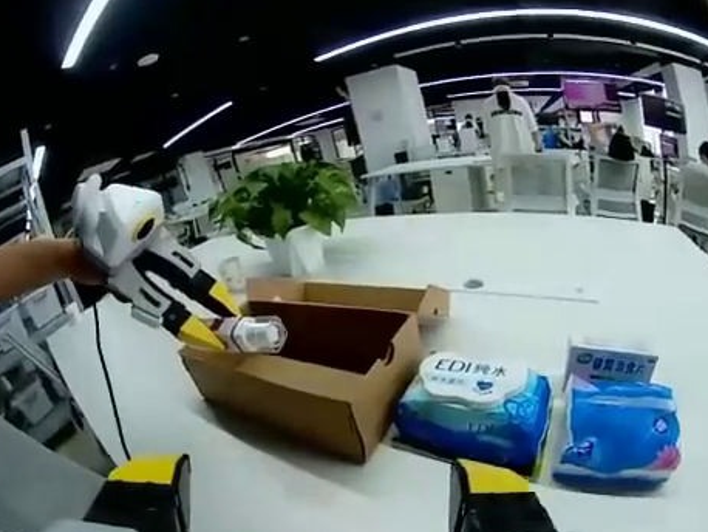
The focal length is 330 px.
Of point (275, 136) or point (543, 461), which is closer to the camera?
point (543, 461)

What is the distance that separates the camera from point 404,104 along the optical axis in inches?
202.02

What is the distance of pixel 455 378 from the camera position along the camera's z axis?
28.5cm

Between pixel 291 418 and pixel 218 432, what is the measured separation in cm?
13.2

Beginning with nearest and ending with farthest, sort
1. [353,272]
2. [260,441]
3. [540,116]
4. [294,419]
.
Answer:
[294,419], [260,441], [353,272], [540,116]

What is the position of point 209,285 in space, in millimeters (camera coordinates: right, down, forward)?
(-141, 17, 297)

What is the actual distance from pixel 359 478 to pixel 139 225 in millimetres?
305

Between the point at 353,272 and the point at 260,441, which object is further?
the point at 353,272

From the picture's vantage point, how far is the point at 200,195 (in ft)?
17.92

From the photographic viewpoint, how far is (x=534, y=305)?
48.8cm

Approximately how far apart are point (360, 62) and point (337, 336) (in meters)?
5.66

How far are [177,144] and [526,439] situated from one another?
6.43m

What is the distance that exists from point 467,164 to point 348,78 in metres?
3.58

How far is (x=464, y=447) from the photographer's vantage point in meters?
0.26

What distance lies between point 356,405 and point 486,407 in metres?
0.11

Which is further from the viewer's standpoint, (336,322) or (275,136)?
(275,136)

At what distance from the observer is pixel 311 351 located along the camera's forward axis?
18.44 inches

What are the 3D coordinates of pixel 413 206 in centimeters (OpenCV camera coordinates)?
(84.2, -84.6, 451.2)

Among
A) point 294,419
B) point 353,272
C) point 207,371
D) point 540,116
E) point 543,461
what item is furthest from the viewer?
point 540,116

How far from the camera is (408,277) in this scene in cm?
69.5

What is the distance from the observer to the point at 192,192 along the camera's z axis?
5.39m

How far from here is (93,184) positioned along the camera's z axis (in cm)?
19.9

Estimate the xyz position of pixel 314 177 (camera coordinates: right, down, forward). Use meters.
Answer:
(-0.094, -0.224, 0.792)
